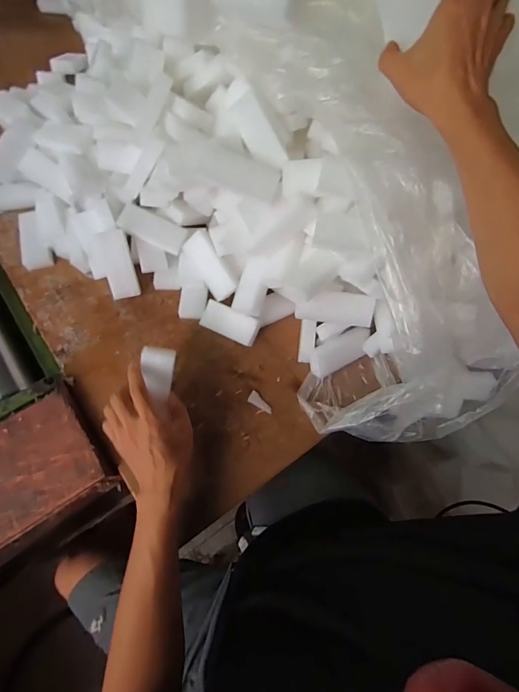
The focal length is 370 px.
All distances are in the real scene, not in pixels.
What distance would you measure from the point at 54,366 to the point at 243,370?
28.7 cm

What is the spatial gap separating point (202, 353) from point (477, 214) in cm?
39.4

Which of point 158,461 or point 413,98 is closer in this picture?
point 413,98

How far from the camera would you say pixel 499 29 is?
34.3 centimetres

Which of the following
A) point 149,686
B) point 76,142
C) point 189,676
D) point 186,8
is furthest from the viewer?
point 76,142

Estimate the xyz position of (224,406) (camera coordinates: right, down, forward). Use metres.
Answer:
(-0.050, 0.089, 0.546)

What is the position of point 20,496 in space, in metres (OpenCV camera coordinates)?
(-0.300, 0.190, 0.470)

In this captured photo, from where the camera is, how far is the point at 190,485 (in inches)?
18.96

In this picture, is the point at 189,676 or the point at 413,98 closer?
the point at 413,98

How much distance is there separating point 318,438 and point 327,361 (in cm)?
11.2

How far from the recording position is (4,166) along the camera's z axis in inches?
24.21

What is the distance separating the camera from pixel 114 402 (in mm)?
450

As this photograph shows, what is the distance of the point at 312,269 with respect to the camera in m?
0.47

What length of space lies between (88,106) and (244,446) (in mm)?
545

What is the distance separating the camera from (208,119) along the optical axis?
1.710 ft

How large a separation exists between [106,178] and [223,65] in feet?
0.80

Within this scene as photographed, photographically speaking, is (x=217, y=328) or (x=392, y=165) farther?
(x=217, y=328)

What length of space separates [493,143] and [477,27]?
98 mm

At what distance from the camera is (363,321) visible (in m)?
0.50

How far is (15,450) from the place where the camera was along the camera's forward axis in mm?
492

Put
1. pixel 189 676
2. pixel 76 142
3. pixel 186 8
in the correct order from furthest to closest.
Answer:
pixel 76 142 → pixel 189 676 → pixel 186 8

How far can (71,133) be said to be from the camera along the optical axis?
592 millimetres

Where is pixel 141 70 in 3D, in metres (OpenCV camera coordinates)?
(-0.169, -0.397, 0.538)
